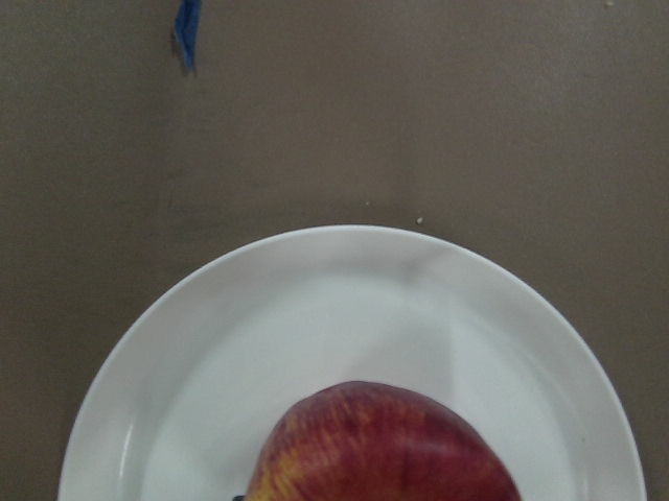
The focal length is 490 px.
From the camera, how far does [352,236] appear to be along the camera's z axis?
16.3 cm

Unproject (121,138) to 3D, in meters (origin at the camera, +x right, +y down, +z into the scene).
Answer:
(-0.081, -0.043, 0.184)

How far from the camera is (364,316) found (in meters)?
0.17

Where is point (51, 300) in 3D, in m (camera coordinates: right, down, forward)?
(-0.104, 0.018, 0.179)

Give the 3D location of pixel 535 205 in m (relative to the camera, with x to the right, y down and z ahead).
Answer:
(0.075, -0.018, 0.181)

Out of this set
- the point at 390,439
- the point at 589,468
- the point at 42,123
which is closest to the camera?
the point at 390,439

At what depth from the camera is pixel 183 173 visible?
0.18 m

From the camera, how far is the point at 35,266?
0.18 m

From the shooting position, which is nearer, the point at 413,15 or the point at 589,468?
the point at 589,468

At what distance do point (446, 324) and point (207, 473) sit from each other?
0.10 metres

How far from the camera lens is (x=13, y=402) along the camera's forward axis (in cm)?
17.6

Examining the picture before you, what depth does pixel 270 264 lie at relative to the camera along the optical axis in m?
0.16

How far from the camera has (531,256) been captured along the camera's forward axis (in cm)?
17.9

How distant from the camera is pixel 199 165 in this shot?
0.600 ft

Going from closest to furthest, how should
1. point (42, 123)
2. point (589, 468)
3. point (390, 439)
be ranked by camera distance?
1. point (390, 439)
2. point (589, 468)
3. point (42, 123)

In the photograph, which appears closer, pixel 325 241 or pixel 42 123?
pixel 325 241

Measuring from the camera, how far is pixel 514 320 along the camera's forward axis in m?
0.16

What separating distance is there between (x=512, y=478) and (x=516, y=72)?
147mm

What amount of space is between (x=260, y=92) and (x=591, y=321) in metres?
0.15

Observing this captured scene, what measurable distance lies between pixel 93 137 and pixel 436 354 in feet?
0.49

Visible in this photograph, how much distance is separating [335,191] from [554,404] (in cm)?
10.7

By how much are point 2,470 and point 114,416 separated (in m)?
0.05

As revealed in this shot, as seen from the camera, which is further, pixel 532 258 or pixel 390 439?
pixel 532 258
